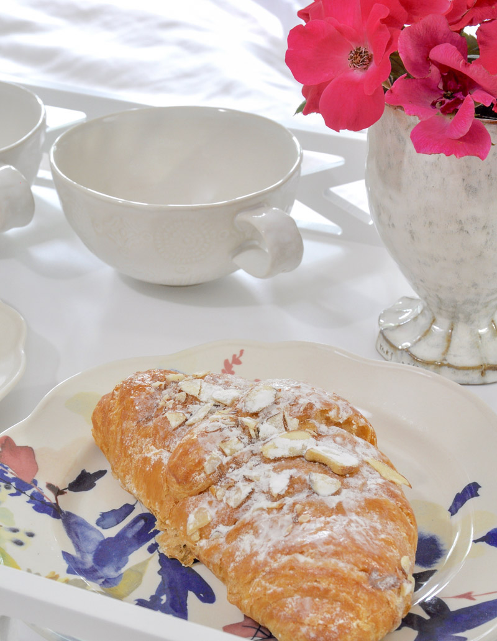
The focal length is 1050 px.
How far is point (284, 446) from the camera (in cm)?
37.4
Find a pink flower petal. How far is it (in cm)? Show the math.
Pixel: (448, 146)
Opposite edges: (411, 134), (491, 144)
Apparent size = sqrt((491 - 411)^2 + (144 - 134)^2) = 81 px
Actual size ≈ 3.0 cm
Distance from the camera = focal length * actual size / apparent size = 1050 * 3.0 / 81 = 38.9 cm
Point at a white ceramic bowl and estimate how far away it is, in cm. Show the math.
Pixel: (181, 193)
Opposite edges: (54, 175), (291, 206)
Apparent size = sqrt((291 - 54)^2 + (206 - 175)^2) = 239 px
Actual size ≈ 12.2 cm
Distance from the camera = focal length * actual size / apparent size = 1050 * 12.2 / 239 = 53.6 cm
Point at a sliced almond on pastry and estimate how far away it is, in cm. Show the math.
Pixel: (332, 459)
Opposite edges: (305, 450), (358, 467)
Apparent size = sqrt((358 - 305)^2 + (467 - 450)^2) = 56 px
Actual size ≈ 2.0 cm
Distance from the camera = focal length * actual size / apparent size = 1050 * 2.0 / 56 = 37.5 cm
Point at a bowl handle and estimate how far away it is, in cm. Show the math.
Pixel: (268, 242)
Opposite edges: (259, 208), (276, 273)
Apparent size = sqrt((276 - 259)^2 + (273 - 208)^2) = 67 px
Actual size ≈ 3.1 cm
Distance from the camera = focal length * actual size / apparent size = 1050 * 3.1 / 67 = 48.6 cm
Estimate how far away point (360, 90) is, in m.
0.40
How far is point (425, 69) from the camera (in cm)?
38.5
